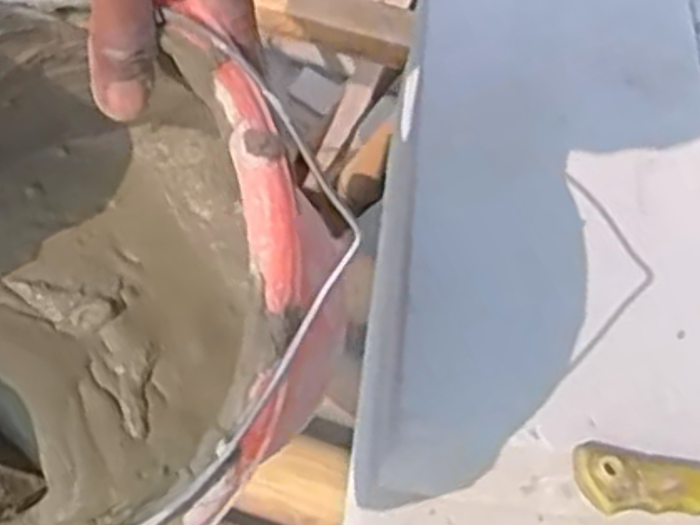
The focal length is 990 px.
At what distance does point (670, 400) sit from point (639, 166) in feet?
0.527

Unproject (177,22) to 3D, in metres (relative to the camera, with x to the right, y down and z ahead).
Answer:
(-0.060, -0.083, 0.332)

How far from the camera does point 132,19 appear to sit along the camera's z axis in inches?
12.83

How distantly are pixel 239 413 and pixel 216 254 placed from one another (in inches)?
6.19

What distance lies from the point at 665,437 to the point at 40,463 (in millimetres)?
330

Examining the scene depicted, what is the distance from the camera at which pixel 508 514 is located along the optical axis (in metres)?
0.616

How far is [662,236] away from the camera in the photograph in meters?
0.624

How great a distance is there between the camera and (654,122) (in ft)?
2.235

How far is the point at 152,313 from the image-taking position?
440 millimetres

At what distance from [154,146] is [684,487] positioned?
1.035ft

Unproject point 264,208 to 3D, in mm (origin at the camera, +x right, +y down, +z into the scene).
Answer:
(-28, -18, 318)

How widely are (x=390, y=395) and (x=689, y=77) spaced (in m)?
0.316

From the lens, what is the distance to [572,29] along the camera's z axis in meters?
0.720

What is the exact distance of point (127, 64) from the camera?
33.8cm

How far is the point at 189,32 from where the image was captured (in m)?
0.330

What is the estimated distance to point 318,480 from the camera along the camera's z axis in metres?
0.725

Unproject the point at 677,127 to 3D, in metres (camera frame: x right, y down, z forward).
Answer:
(0.219, -0.092, 0.679)

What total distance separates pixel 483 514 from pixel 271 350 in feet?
1.131
